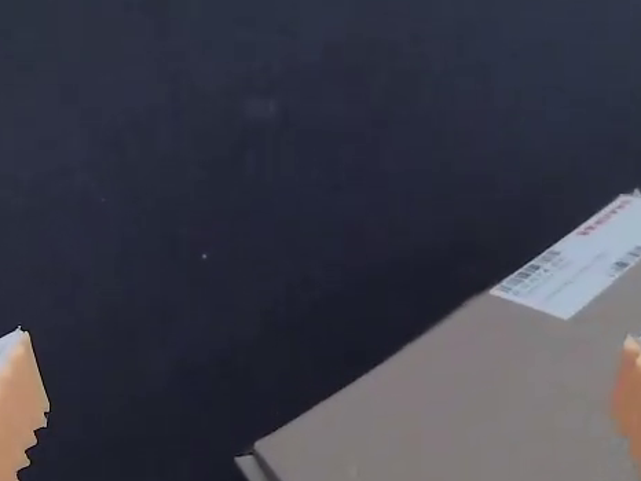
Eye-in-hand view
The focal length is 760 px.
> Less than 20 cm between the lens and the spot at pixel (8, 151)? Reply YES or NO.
NO
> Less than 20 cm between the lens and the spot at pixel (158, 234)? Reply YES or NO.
NO
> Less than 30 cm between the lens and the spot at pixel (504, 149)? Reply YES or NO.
NO
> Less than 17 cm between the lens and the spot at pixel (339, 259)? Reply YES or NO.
NO
